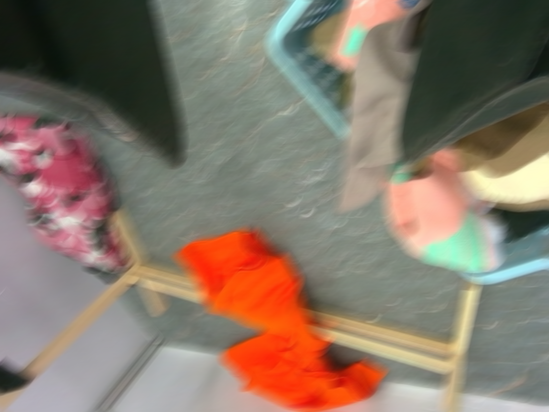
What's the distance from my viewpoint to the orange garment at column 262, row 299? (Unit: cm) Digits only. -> 58.1
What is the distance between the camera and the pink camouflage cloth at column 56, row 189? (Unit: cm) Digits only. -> 66.3
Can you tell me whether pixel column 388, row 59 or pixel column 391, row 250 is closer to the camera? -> pixel column 388, row 59
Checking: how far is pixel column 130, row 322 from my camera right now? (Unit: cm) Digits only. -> 97.5
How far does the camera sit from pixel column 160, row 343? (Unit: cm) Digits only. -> 101.4
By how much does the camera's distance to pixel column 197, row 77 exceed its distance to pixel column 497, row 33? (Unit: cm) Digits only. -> 37.5
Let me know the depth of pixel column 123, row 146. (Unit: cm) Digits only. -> 58.7
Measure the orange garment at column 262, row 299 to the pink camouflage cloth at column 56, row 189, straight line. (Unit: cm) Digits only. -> 41.4
